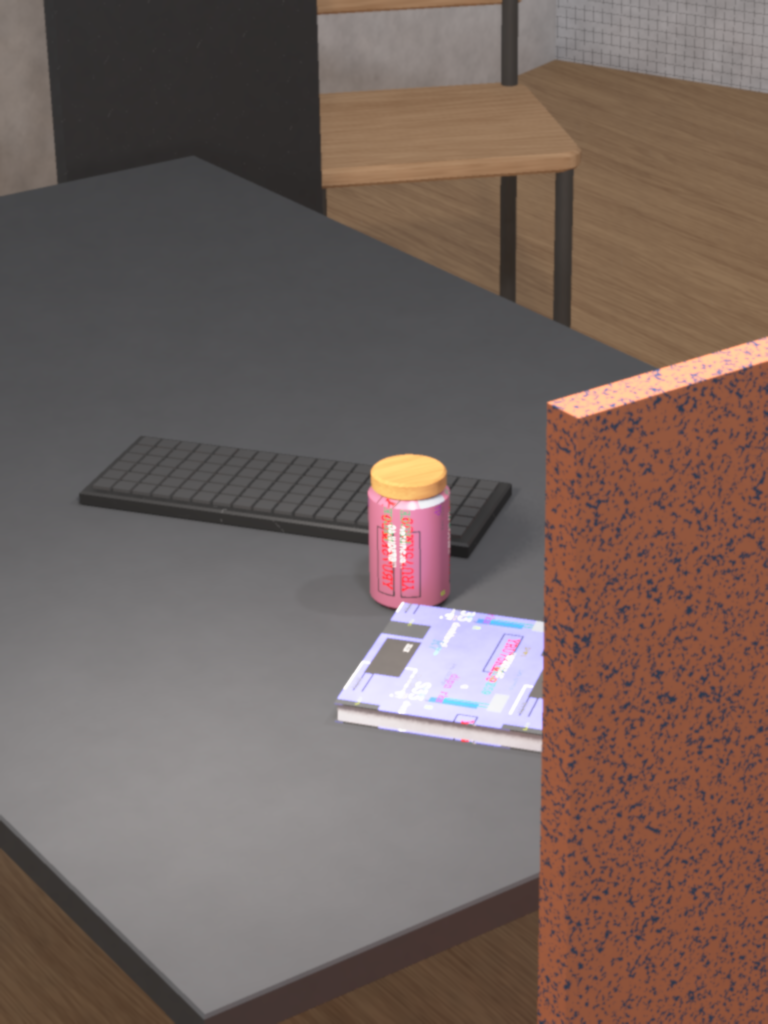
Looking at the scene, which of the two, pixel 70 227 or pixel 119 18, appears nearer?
pixel 70 227

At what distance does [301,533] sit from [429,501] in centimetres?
19.9

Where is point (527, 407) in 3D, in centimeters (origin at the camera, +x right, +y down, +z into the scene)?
(13.8, -10.0, 227.6)

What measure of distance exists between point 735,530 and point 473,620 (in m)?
0.84

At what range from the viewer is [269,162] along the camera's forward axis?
11.251 feet

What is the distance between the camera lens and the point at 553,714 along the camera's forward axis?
3.326 ft

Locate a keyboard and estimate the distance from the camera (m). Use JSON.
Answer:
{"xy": [271, 492], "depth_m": 2.070}

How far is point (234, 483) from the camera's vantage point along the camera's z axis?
2.09 metres

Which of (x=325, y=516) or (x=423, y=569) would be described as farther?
(x=325, y=516)

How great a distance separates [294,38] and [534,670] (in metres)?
1.80

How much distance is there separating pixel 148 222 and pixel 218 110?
23.64 inches

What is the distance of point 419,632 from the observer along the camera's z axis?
1837 mm

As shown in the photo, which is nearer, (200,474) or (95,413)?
(200,474)

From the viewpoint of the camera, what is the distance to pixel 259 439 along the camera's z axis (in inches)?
87.27

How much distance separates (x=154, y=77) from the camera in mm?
3270

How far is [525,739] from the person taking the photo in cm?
170.4

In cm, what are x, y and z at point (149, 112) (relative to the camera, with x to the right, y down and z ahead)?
(-32.4, -55.3, 328.5)

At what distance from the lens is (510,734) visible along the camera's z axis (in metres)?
1.71
